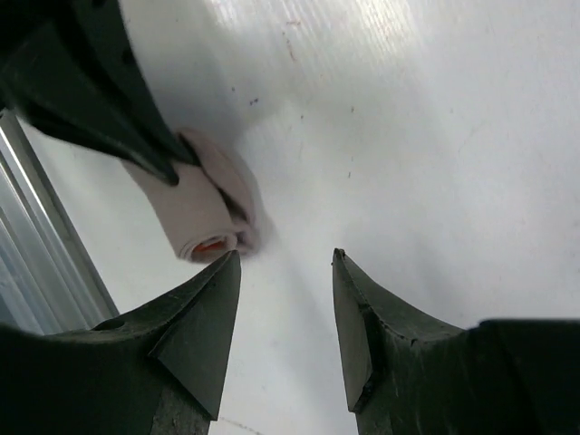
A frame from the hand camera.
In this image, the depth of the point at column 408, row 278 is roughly 22.8 cm.
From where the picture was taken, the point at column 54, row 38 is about 12.0 cm away.
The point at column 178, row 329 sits 7.8 cm from the camera.
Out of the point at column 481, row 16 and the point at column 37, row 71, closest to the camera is the point at column 37, row 71.
